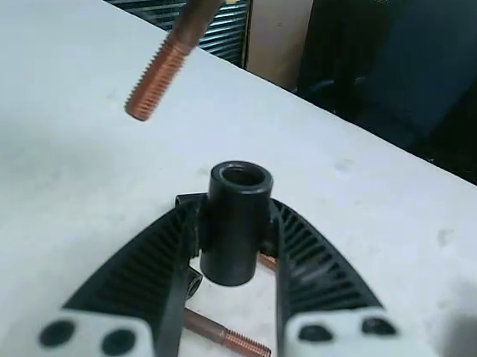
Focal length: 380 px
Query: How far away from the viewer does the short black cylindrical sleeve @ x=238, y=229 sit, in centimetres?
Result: 11.9
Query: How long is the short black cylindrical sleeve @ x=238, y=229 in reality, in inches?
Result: 1.6
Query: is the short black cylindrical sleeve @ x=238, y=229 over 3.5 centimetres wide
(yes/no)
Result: no
